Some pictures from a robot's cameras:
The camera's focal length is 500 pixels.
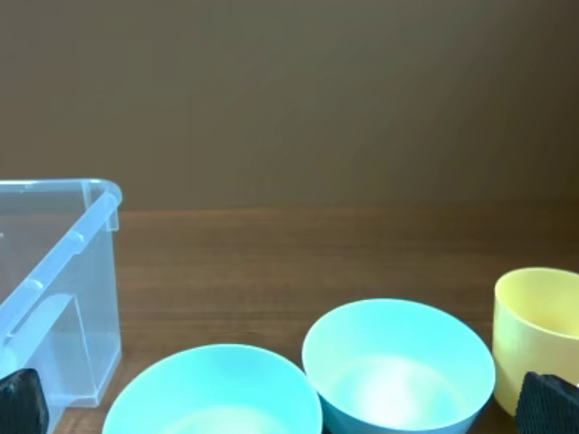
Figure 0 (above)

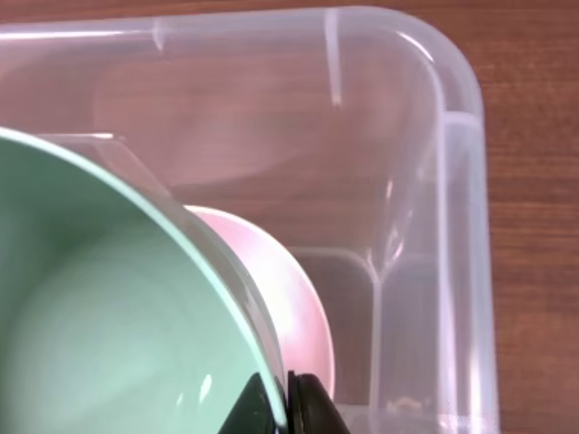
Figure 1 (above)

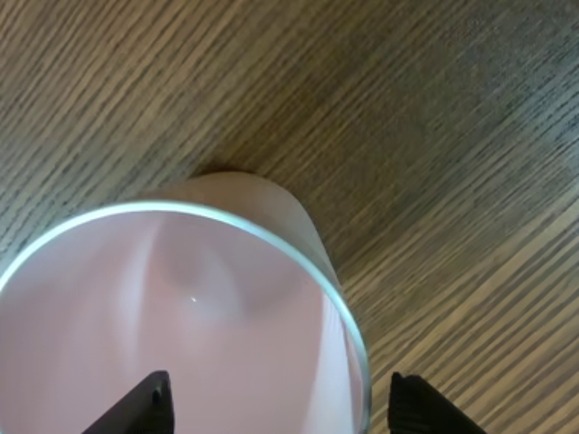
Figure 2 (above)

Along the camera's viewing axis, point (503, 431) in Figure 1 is 19.5 centimeters out.
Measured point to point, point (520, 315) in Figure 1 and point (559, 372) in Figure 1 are 2.6 centimeters apart.
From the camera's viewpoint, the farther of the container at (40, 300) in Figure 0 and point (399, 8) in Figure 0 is point (399, 8) in Figure 0.
